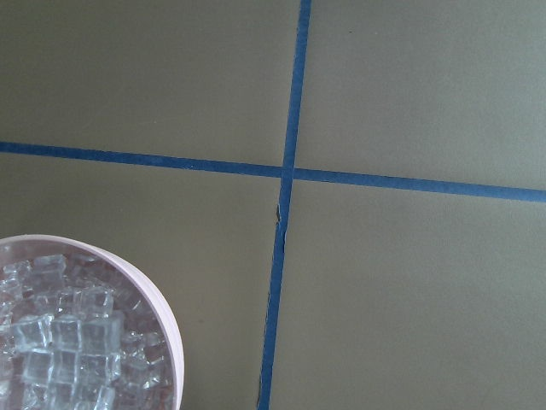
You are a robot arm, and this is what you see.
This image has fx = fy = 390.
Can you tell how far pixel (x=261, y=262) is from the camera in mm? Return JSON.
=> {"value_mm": 355}
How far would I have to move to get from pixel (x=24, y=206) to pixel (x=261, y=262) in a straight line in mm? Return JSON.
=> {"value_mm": 232}
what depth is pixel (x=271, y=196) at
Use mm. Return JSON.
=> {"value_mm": 357}
